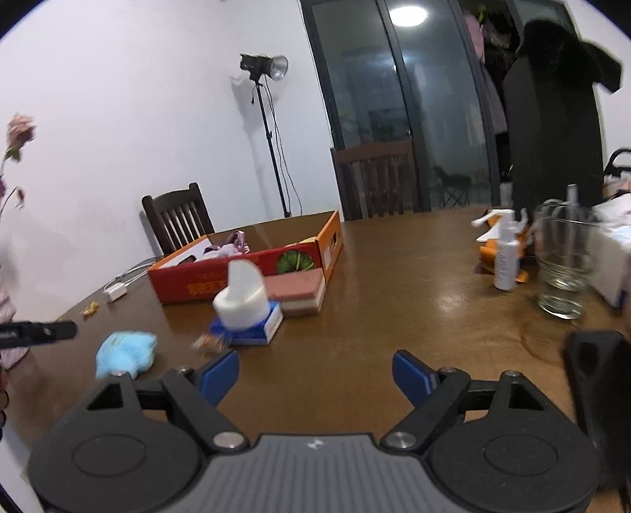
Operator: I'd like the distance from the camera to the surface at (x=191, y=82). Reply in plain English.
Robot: The camera is 125.2 cm from the surface at (x=191, y=82).
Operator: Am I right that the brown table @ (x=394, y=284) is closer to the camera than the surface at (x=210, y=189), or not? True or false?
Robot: true
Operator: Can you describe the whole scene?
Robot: A brown table in a white-walled room holds an open box, a drinking glass, a small white bottle and other odds and ends. Dark slatted chairs stand around it, with a lamp on a stand and dark-framed glass doors behind. The gripper's black jaws with blue tips show at the bottom of the view.
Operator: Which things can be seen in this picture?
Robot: There is a table with an open box, a clear glass, a white bottle and a crumpled light-blue cloth-like item, plus chairs, a lamp on a stand and glass doors.
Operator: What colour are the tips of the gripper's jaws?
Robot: Dark blue
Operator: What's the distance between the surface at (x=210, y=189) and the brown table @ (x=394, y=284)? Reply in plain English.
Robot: The distance is about 139.5 cm.
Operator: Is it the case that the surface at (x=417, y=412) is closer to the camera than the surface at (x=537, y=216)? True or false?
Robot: true
